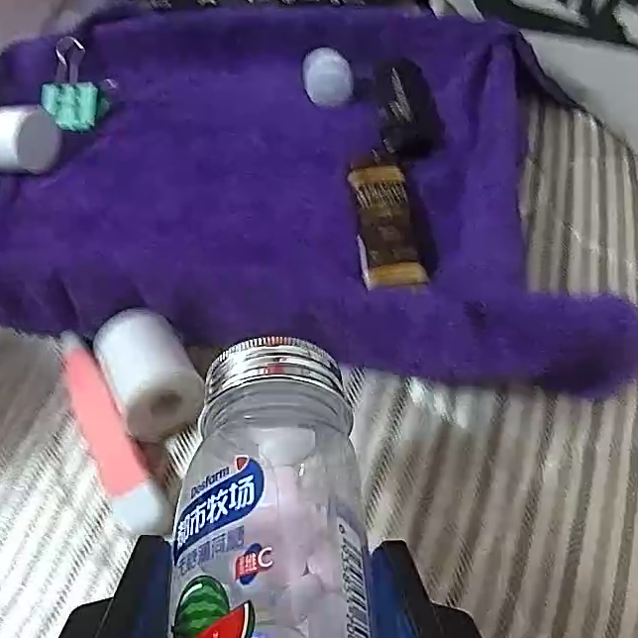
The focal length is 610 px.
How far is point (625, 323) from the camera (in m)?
0.156
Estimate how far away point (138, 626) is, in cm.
8.8
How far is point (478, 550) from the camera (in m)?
0.165
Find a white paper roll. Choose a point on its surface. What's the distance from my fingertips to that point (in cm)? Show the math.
Where the fingertips would meet: pixel (277, 567), depth ≈ 12.9 cm
White paper roll: pixel (158, 390), depth ≈ 18.6 cm
Ahead = object depth - fingertip depth = 18.6 - 12.9 = 5.7 cm
Right of the fingertips ≈ -3.6 cm
Down from the fingertips ≈ -3.9 cm
Straight-line distance = sqrt(ahead^2 + right^2 + down^2) = sqrt(5.7^2 + (-3.6)^2 + (-3.9)^2) = 7.8 cm
